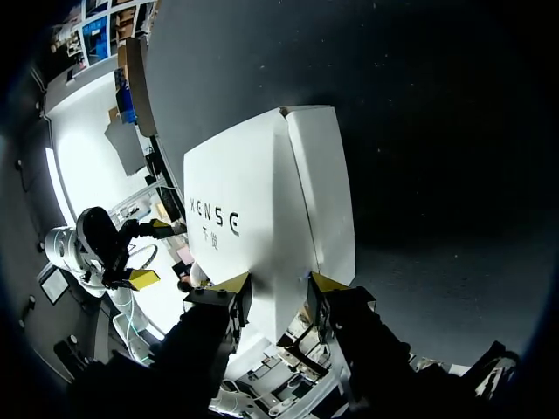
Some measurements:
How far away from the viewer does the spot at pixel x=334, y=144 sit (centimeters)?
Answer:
9.6 cm.
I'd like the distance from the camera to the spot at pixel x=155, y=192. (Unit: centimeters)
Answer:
128.3 cm.
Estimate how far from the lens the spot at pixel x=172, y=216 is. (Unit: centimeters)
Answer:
126.6 cm.
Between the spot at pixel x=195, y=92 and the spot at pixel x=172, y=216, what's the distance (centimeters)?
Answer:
131.8 cm.
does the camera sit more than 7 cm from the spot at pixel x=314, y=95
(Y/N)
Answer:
Y.
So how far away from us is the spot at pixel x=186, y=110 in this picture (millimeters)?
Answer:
243 mm.
